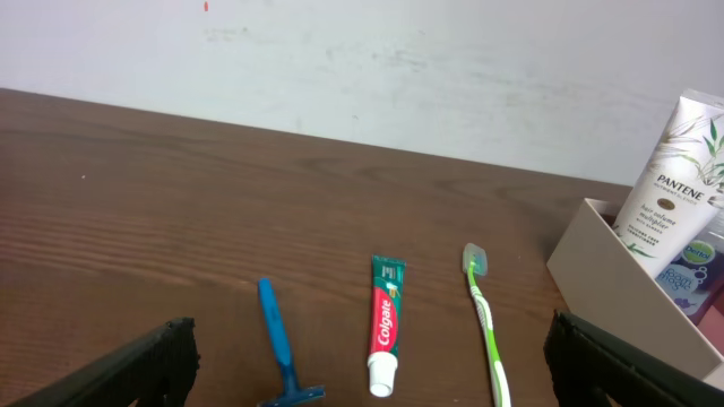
### Report the depth value at the spot at pixel column 401, row 351. Measure in inches.
11.4in

### Report the depth value at the spot at pixel column 11, row 102. Measure in inches.
20.5in

### Report the depth value at the spot at pixel column 524, row 332. Measure in inches.
13.0in

### Report the depth value at the spot at pixel column 155, row 216. Measure in inches.
14.6in

### Report the depth value at the spot at pixel column 376, row 106. Measure in inches.
22.9in

### Report the depth value at the spot at pixel column 328, row 39. Measure in inches.
20.7in

### Please tell me the depth of the spot at pixel column 601, row 379 as seen from the camera. Measure in inches.
2.9in

